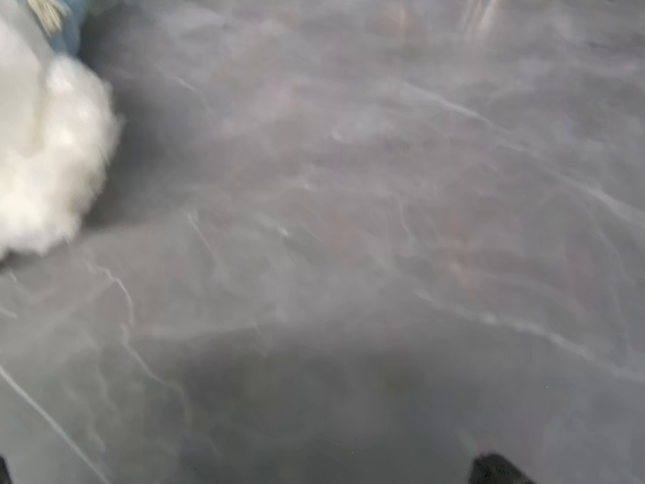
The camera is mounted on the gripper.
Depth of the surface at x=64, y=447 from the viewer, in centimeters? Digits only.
13.8

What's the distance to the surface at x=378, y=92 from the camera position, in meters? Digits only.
0.230

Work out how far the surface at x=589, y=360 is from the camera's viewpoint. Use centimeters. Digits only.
17.6

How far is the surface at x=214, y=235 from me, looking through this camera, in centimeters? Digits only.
18.0

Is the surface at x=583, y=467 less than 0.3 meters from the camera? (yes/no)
Yes.

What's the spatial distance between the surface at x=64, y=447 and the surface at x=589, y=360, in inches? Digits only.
6.8

